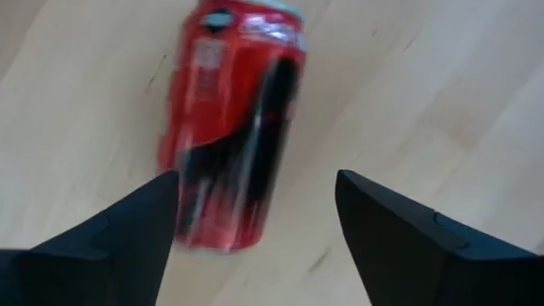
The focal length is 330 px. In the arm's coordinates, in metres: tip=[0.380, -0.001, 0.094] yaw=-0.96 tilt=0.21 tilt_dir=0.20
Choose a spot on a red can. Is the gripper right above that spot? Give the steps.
Red can: at (235, 78)
Spot straight below the gripper: (239, 157)
Offset right in the image: about -0.003 m
Offset up in the image: about 0.035 m
Image right, in the arm's axes = (cos(yaw), sin(yaw)) = (cos(-0.96), sin(-0.96)) = (0.574, -0.819)
Image up, in the arm's axes = (-sin(yaw), cos(yaw)) = (0.819, 0.574)
Move = offset right * image right + offset up * image up = -0.003 * (0.574, -0.819) + 0.035 * (0.819, 0.574) = (0.027, 0.023) m
Target = tip + move = (0.380, -0.001) + (0.027, 0.023) = (0.407, 0.022) m
Distance to move = sqrt(0.027^2 + 0.023^2) = 0.035 m
Lined up (within 0.02 m)? 0.035 >= 0.02, so no
